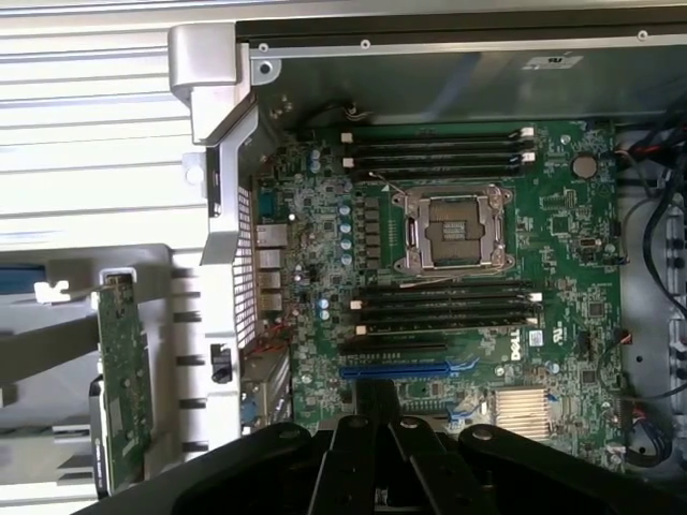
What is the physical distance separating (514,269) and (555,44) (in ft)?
0.608

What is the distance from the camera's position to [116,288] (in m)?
0.316

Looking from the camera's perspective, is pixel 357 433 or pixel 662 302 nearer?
pixel 357 433

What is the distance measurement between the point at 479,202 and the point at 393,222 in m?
0.073

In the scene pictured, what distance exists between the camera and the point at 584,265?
0.359 metres

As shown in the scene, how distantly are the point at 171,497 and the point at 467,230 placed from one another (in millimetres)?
314

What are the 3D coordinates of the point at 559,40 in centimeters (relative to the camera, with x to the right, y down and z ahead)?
(11.4, -11.7, 22.2)

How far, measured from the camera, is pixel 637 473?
1.198 ft

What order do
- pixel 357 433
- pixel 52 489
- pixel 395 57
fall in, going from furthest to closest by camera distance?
pixel 52 489 > pixel 395 57 > pixel 357 433

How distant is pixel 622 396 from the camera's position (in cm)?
35.9

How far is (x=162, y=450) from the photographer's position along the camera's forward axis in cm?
36.2

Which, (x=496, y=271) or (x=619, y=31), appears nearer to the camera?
(x=619, y=31)

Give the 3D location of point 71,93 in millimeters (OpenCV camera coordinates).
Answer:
(-243, -150, 373)

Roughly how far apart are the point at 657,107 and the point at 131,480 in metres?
0.507

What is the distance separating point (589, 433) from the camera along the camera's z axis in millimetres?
363

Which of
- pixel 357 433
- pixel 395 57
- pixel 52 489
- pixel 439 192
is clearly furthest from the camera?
pixel 52 489

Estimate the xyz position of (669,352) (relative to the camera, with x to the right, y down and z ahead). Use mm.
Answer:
(285, 79, 367)

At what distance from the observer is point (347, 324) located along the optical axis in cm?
35.7

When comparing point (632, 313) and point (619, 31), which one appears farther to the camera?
point (632, 313)

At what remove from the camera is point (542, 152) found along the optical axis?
35.6 centimetres

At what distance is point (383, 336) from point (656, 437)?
25.3 centimetres

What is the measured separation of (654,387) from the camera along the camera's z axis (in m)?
0.368

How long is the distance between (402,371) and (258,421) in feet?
0.475
